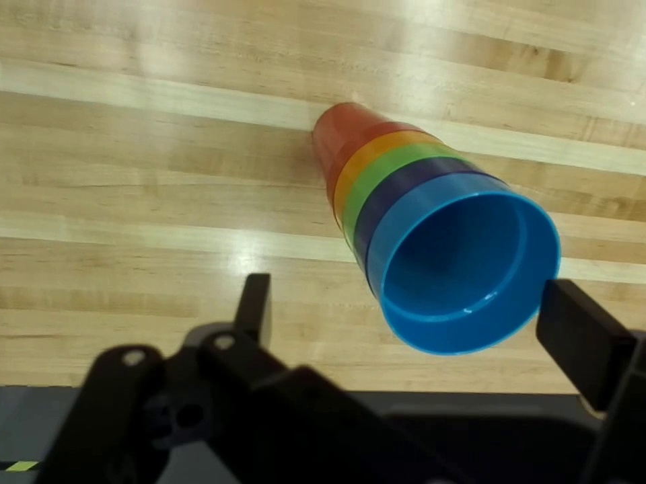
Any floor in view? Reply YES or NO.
YES
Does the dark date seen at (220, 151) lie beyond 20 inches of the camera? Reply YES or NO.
no dark date in view
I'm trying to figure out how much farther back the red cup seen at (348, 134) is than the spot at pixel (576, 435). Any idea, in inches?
10.1
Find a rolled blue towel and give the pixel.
no rolled blue towel in this image
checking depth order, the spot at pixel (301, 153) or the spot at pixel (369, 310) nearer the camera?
spot at pixel (301, 153)
